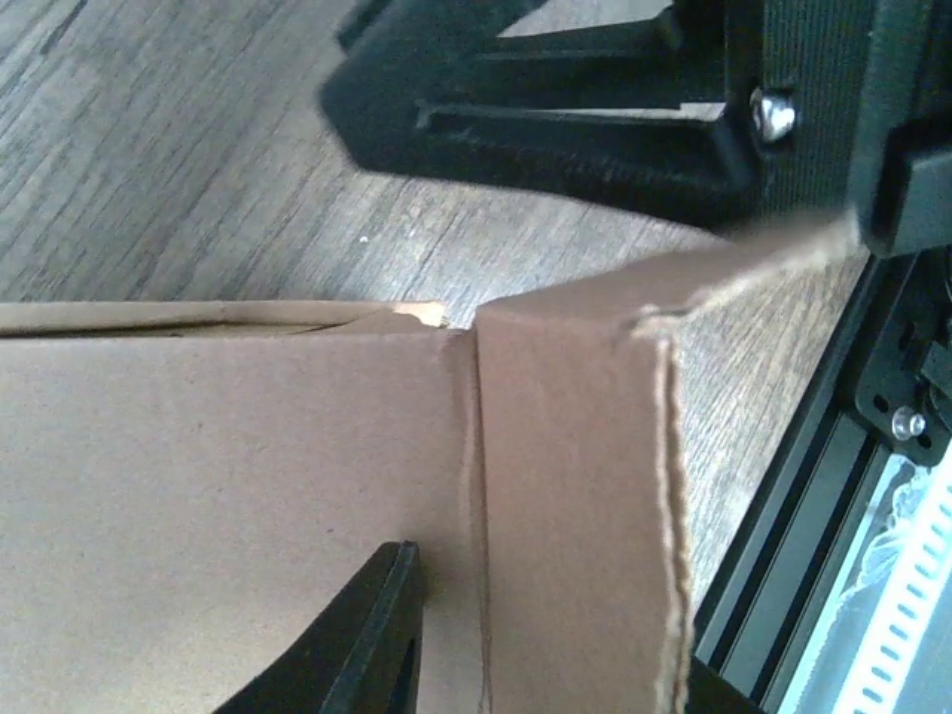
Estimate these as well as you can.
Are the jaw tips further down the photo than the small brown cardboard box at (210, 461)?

yes

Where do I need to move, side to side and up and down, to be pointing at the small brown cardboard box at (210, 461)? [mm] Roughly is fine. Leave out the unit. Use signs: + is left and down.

[47, -14]

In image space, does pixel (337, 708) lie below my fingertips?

yes

